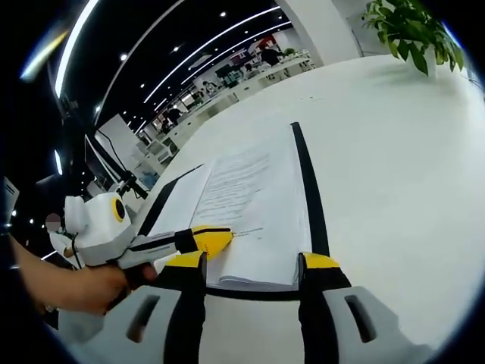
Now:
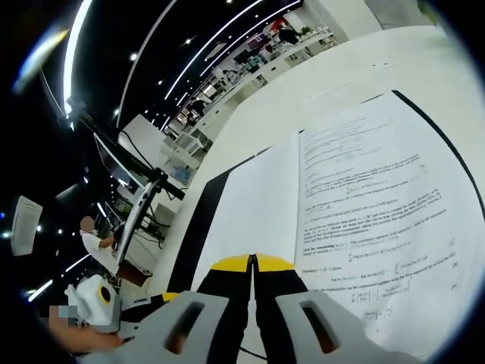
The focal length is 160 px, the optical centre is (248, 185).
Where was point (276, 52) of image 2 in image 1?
[255, 71]
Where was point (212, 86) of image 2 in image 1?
[191, 96]
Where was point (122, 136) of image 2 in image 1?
[99, 133]
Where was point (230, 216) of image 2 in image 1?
[171, 206]
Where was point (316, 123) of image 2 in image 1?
[231, 149]
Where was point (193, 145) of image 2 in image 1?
[163, 153]
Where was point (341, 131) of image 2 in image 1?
[239, 155]
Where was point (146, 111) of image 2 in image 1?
[125, 112]
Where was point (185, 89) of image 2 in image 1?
[164, 95]
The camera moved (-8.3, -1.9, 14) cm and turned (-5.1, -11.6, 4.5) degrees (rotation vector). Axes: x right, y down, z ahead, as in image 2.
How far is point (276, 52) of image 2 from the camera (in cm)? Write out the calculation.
In image 1: (255, 71)
Lens distortion: too large to triangulate
Depth by eye ≈ 270.9 cm
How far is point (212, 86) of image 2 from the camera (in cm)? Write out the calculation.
In image 1: (191, 96)
Lens distortion: too large to triangulate
Depth by eye ≈ 487.0 cm
